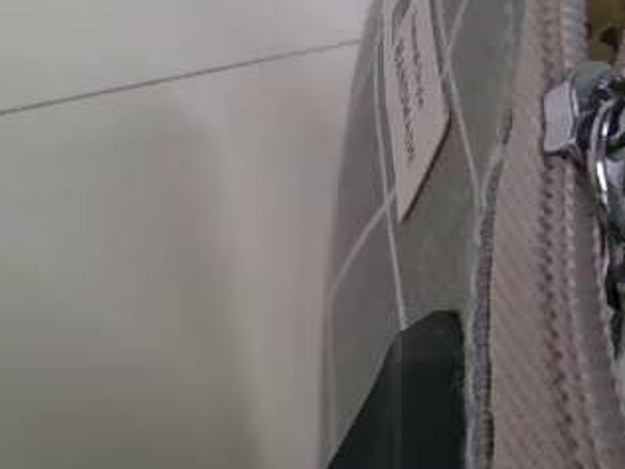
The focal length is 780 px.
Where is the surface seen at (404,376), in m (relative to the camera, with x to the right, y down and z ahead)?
(0.008, 0.013, 0.070)

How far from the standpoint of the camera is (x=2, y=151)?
23.5 cm

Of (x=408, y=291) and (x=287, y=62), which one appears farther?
(x=287, y=62)

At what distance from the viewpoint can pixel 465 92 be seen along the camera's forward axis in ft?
0.345

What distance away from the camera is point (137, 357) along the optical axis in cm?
19.2

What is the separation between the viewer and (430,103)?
0.119m

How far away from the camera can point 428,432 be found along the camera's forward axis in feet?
0.212

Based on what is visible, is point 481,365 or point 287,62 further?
point 287,62

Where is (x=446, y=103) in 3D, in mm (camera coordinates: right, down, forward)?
(19, -19, 113)

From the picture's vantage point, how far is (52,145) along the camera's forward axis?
0.242m

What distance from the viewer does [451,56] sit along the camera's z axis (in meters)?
0.113

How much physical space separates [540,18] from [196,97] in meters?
0.212

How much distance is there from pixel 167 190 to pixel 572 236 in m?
0.186

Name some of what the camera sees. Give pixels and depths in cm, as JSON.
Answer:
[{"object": "small white label", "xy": [412, 70], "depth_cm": 13.0}]

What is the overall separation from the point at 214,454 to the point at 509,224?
0.409ft

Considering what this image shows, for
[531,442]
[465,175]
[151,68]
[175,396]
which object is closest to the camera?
[531,442]

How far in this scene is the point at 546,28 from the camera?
0.264 feet

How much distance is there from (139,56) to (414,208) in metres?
0.197
